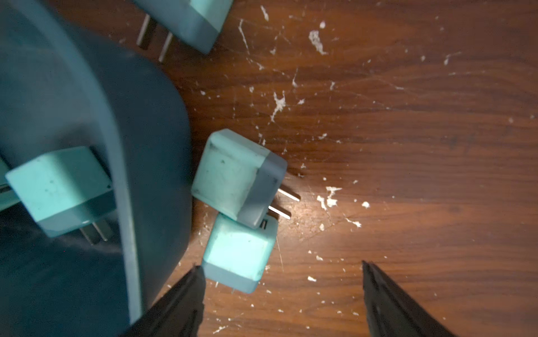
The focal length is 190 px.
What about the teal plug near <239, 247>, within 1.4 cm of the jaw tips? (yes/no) no
